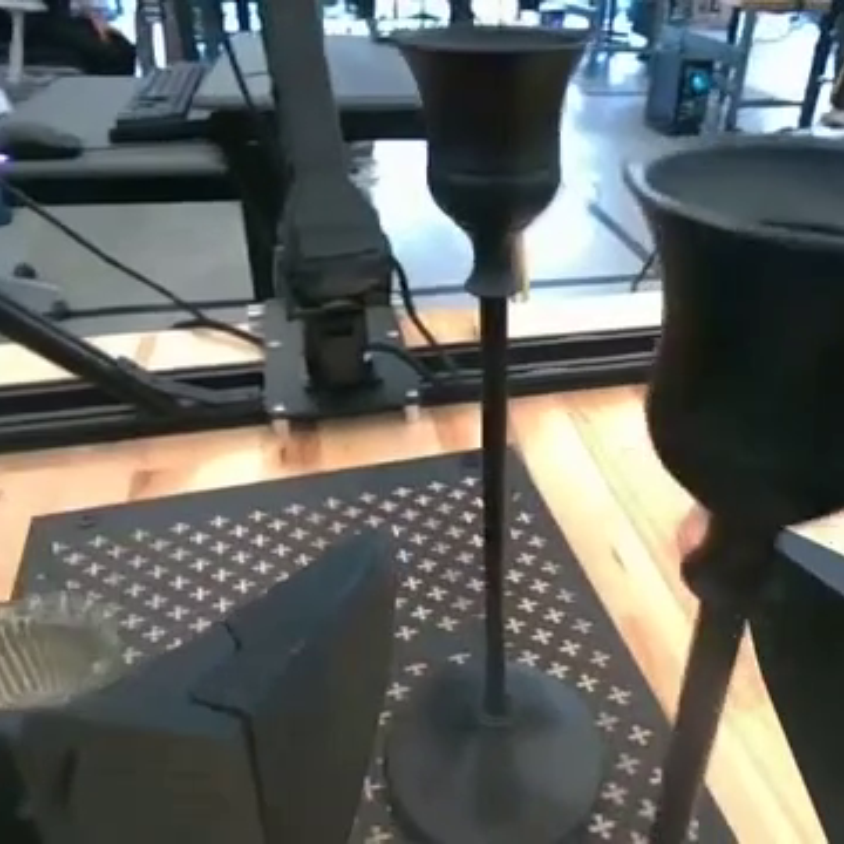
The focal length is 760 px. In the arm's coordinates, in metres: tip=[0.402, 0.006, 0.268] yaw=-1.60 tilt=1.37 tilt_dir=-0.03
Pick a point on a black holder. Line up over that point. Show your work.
Black holder: at (493, 746)
Spot straight below the gripper: (579, 555)
Offset right in the image: about -0.009 m
Offset up in the image: about 0.062 m, after correcting for the viewing angle (in raw pixels, the point is below the landing spot)
Image right, in the arm's axes = (cos(yaw), sin(yaw)) = (cos(-1.60), sin(-1.60)) = (-0.029, -1.000)
Image up, in the arm's axes = (-sin(yaw), cos(yaw)) = (1.000, -0.029)
Move = offset right * image right + offset up * image up = -0.009 * (-0.029, -1.000) + 0.062 * (1.000, -0.029) = (0.062, 0.007) m
Goal = tip + move = (0.402, 0.006) + (0.062, 0.007) = (0.464, 0.013) m
Length of the move = sqrt(0.062^2 + 0.007^2) = 0.062 m
Lined up before the move (within 0.02 m)? 0.062 >= 0.02, so no
